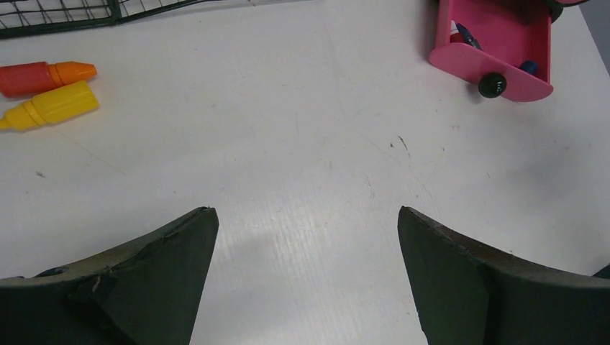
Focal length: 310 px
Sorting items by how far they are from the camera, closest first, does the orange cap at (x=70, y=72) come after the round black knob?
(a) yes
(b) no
b
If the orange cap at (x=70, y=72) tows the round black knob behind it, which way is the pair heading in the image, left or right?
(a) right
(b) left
b
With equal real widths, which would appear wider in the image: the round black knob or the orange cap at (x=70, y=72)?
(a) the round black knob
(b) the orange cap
b
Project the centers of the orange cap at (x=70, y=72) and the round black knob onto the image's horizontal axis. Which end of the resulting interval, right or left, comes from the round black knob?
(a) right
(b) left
a
